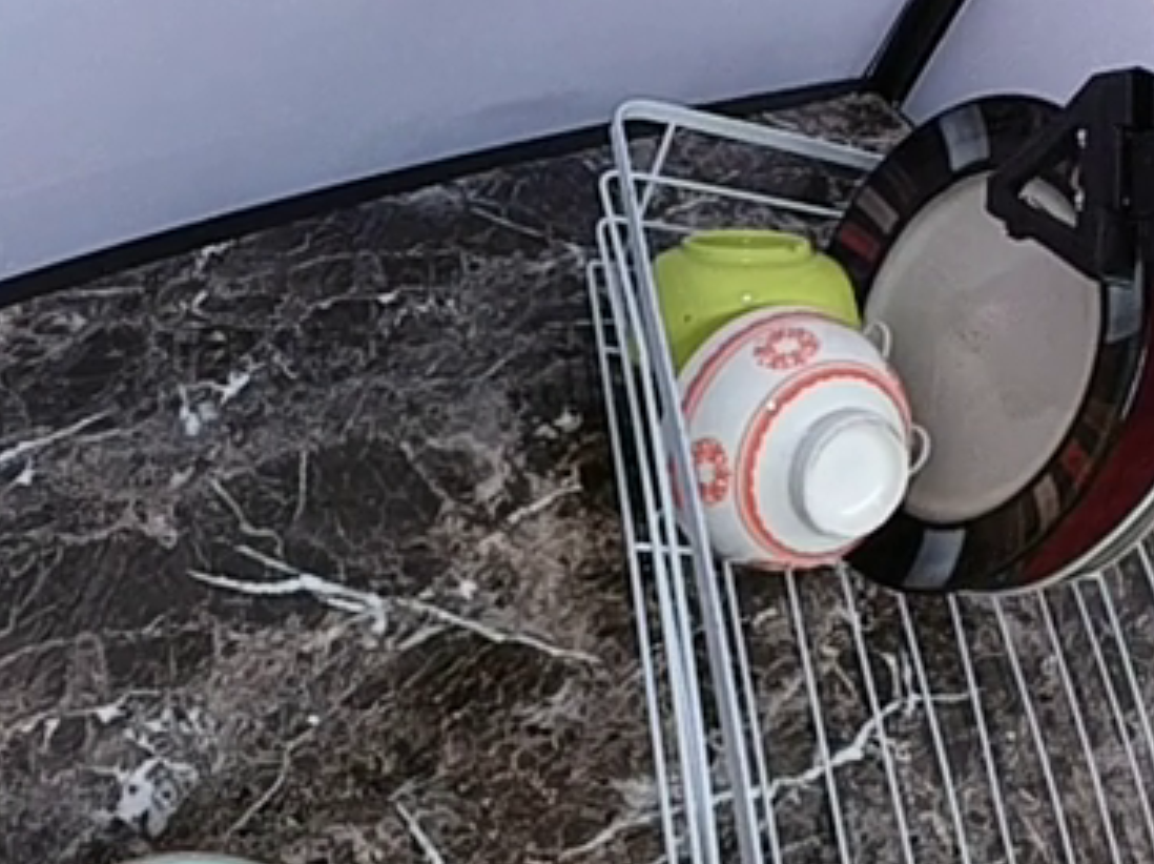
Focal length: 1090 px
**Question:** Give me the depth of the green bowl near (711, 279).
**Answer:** 0.451m

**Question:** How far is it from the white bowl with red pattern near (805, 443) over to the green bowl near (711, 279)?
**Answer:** 0.091m

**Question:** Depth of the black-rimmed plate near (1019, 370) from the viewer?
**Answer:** 0.425m

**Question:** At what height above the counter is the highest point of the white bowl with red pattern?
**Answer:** 0.126m

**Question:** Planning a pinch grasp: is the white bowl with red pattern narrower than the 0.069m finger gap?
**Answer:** no

